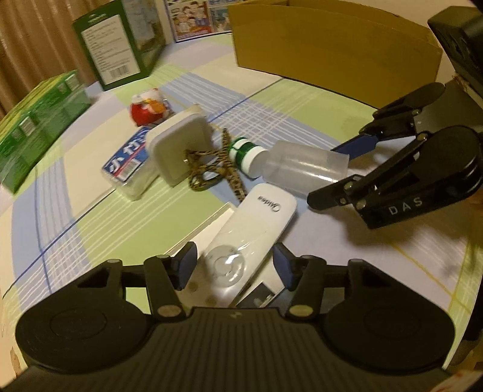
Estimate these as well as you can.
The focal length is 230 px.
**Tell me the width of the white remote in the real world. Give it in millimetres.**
Roughly 42 mm

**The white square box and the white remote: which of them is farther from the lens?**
The white square box

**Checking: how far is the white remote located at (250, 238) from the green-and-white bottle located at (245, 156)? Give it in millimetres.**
Roughly 82 mm

